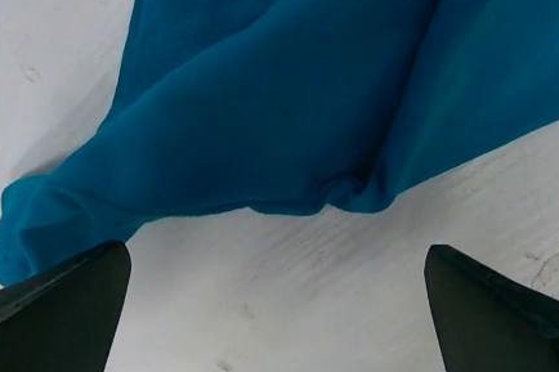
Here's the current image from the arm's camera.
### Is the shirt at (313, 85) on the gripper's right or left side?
I'm going with right.

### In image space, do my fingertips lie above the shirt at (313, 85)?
No.

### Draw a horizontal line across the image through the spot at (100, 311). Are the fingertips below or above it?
The fingertips appear above the spot at (100, 311) in the image.

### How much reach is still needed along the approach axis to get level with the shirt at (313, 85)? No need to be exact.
25 mm more.

